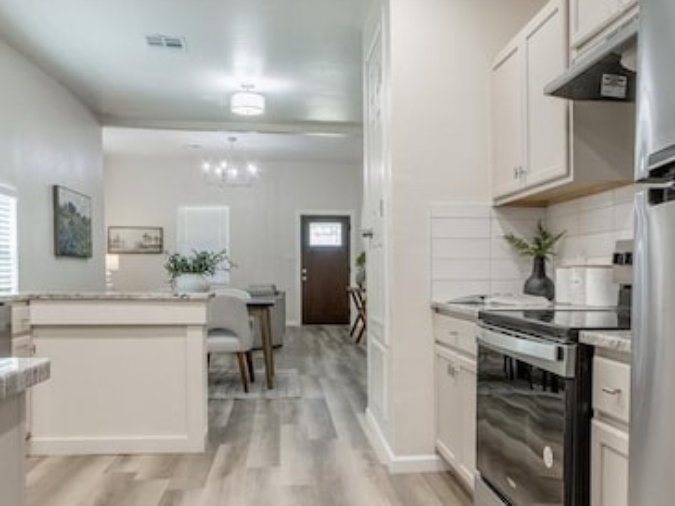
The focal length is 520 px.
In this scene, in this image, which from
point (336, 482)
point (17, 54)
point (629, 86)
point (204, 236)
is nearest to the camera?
point (629, 86)

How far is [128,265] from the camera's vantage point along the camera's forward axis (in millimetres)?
8420

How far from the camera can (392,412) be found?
2.73 metres

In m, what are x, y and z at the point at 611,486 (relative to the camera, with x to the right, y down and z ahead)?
(0.66, 0.57, 1.36)

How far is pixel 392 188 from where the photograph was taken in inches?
109

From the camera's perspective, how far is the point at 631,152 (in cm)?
221

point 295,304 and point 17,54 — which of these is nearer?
point 17,54

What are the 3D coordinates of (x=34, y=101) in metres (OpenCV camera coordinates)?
(-2.63, -1.32, 4.23)

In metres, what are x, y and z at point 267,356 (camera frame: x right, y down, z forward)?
(-0.61, 0.88, 4.43)

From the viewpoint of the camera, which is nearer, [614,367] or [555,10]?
[614,367]

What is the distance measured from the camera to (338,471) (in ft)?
8.82

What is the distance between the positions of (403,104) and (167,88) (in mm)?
3124

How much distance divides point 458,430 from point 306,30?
293cm

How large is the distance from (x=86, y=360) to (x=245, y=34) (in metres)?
2.57

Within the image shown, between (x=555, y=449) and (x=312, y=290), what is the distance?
7448 millimetres

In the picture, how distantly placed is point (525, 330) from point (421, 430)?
1.29 metres

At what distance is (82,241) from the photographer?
5208 millimetres

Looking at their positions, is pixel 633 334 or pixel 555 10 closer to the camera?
pixel 633 334

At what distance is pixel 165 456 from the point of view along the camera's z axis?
283 cm

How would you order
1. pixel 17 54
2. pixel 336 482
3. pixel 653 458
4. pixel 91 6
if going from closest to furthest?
pixel 653 458, pixel 336 482, pixel 91 6, pixel 17 54

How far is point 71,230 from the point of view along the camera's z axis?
4896 millimetres

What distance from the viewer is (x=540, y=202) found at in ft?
9.19

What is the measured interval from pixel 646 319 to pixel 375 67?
102 inches
